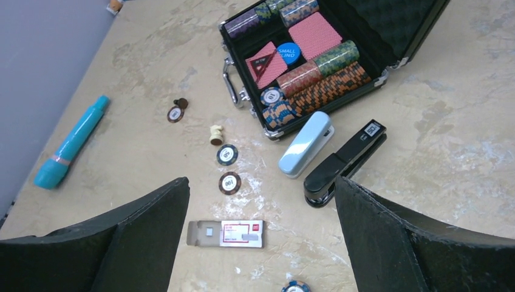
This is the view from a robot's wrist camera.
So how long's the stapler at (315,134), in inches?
4.0 inches
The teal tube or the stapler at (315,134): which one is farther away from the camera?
the teal tube
